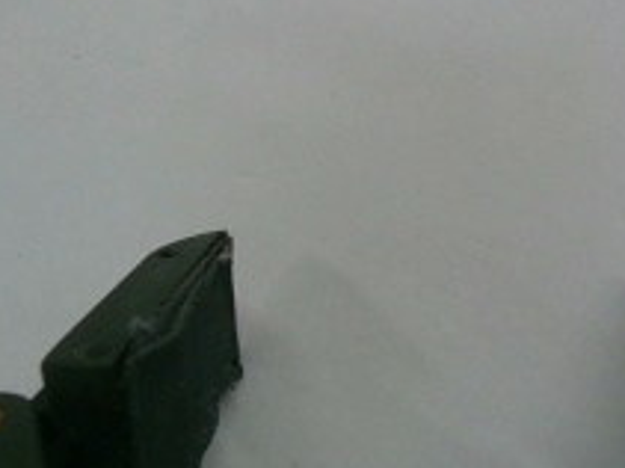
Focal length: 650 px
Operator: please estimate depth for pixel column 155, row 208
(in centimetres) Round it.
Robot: about 12cm
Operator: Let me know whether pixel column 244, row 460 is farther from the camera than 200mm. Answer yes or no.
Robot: no
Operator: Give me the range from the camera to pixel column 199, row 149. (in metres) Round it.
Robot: about 0.13m
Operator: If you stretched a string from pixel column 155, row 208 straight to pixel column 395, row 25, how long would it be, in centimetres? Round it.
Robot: about 6cm
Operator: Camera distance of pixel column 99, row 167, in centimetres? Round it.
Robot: about 13cm
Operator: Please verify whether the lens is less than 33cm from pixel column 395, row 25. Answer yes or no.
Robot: yes
